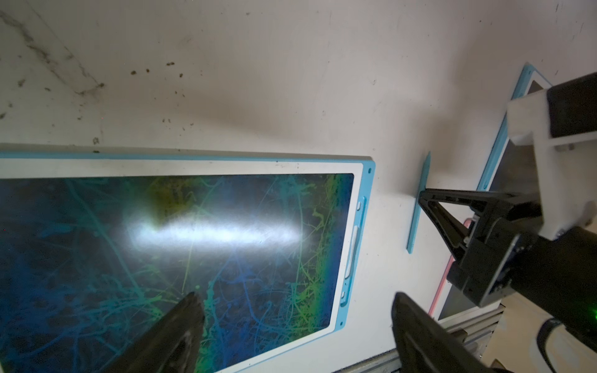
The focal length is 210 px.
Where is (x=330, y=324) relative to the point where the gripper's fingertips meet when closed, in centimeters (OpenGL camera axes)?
(3.8, -9.7, -14.0)

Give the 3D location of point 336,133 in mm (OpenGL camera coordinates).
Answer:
(32, 40, -173)

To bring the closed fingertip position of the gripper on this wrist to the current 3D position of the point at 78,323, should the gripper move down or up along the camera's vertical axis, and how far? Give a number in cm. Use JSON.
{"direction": "down", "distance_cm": 2.8}

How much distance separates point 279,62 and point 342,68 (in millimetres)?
51

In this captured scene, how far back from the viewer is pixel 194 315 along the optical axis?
88 mm

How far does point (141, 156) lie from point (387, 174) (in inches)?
8.03

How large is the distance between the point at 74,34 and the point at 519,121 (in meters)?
0.28

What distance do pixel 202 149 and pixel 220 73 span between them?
45 millimetres

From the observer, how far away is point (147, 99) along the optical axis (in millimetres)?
115

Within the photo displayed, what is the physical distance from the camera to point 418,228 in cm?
26.3

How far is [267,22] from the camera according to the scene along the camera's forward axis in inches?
5.10

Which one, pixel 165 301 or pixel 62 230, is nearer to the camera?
pixel 62 230

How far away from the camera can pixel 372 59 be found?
0.17 metres

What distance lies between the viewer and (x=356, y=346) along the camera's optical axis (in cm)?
27.8

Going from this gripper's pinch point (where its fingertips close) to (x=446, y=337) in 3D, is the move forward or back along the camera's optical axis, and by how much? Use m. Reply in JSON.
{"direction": "back", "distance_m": 0.028}

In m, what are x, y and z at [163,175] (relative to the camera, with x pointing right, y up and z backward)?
(-0.080, 0.005, -0.125)

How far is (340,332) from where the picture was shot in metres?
0.25

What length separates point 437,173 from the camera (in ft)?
0.81

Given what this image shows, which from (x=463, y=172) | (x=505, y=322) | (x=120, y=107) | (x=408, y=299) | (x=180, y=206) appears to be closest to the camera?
(x=408, y=299)

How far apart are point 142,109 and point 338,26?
0.14 metres

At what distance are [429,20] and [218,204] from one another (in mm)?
229

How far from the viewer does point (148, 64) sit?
0.11 metres

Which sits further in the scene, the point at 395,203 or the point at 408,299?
the point at 395,203

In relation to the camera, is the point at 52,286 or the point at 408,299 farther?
the point at 52,286

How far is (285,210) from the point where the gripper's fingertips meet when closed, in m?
0.08

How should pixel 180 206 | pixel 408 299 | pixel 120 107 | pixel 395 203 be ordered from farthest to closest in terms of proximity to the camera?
pixel 395 203, pixel 180 206, pixel 120 107, pixel 408 299

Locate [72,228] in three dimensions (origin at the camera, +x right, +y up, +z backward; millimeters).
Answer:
(-122, -22, -113)
